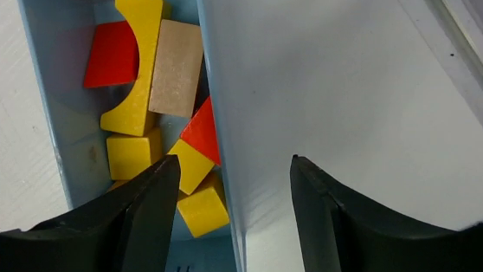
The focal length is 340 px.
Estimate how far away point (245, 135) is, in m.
0.219
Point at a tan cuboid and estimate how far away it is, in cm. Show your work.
Pixel: (177, 67)
Edges: (170, 114), (184, 23)
Span in the image = sqrt((184 - 170)^2 + (114 - 23)^2) = 92 px
True span: about 4.9 cm
Distance = focal length * true span / span in the image = 340 * 4.9 / 92 = 18.1 cm
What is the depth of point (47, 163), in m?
0.225
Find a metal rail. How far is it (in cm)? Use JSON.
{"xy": [444, 22], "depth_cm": 21.1}
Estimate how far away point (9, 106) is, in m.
0.219
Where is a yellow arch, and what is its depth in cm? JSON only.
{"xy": [145, 69], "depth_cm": 18.4}
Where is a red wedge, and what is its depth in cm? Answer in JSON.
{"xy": [206, 132], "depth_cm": 18.7}
